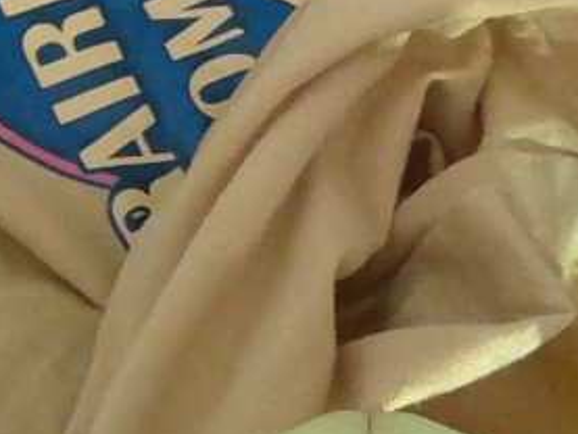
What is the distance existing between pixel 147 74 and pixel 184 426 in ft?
0.361

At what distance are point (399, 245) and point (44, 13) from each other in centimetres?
11.7

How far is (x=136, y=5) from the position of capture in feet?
0.715

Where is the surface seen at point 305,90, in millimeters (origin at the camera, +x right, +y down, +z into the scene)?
(3, -22, 143)

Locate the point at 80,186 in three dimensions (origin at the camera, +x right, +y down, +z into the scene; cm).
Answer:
(-5.0, -0.8, 20.4)

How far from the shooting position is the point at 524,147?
149 millimetres

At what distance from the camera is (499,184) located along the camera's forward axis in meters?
0.142

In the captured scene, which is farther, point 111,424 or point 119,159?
point 119,159

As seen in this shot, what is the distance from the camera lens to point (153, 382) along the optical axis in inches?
5.17

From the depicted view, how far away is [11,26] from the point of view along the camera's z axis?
0.207 metres

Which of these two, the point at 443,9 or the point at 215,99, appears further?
the point at 215,99

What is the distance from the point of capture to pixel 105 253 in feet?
0.652

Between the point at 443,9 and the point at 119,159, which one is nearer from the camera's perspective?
the point at 443,9

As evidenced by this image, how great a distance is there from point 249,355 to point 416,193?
4.2 centimetres

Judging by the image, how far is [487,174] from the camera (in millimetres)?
143

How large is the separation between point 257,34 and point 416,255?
0.337 ft

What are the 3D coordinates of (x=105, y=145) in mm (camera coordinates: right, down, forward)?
(-45, -18, 209)

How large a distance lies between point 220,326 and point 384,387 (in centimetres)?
2.9

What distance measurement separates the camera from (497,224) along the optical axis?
0.137 m

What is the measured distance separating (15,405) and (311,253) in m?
0.082

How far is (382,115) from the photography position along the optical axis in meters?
0.148
